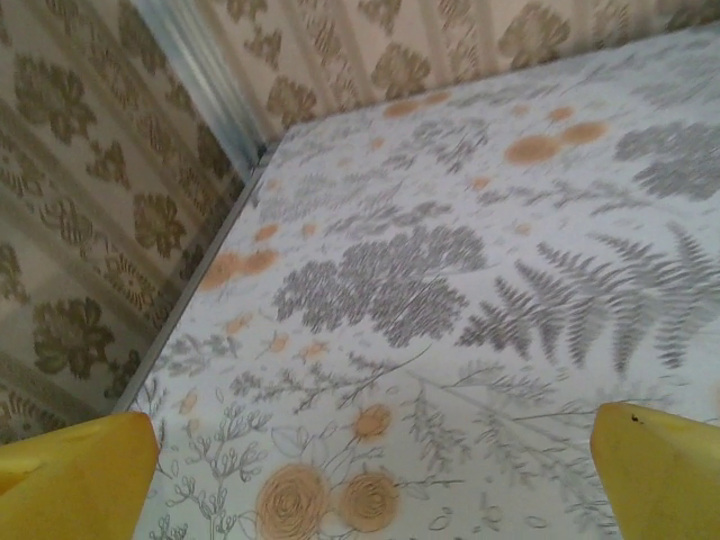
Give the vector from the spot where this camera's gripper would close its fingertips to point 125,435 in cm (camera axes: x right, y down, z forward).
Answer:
(-4.9, -0.2, -0.8)

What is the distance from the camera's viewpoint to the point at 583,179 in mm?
309

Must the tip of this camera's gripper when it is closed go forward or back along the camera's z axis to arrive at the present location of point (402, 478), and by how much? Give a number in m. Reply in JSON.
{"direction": "forward", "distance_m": 0.113}

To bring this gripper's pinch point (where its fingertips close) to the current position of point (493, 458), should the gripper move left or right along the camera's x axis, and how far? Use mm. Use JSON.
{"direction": "right", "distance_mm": 58}

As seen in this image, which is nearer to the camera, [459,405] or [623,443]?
[623,443]

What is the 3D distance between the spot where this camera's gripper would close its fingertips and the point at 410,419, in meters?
0.14

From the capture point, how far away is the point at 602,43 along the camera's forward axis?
435 mm

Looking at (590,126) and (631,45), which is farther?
(631,45)

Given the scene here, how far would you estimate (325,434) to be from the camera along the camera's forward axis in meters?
0.24

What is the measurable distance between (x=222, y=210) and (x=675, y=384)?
1.594 ft

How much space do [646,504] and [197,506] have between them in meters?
0.22

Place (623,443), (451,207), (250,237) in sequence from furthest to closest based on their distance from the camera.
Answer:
(250,237) > (451,207) > (623,443)

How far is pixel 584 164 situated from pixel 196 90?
1.399 ft

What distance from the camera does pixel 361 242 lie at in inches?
13.47

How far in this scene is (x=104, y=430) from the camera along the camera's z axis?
82 millimetres

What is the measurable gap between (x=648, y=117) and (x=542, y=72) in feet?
0.45

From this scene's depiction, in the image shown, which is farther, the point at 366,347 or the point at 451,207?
the point at 451,207

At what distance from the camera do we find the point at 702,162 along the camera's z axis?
0.28 m

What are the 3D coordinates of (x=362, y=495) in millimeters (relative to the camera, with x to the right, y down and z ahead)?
(-1, 107, 207)

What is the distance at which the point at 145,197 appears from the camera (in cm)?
43.6

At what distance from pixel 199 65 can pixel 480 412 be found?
19.08 inches

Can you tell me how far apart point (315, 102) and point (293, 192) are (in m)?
0.17

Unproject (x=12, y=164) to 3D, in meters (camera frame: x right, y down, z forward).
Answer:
(-0.262, -0.079, 0.324)

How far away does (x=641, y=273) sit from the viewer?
24.0 centimetres

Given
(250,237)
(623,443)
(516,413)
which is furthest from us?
(250,237)

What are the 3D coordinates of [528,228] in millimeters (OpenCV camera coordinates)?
(110, -28, 293)

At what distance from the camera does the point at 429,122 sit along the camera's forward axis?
17.41 inches
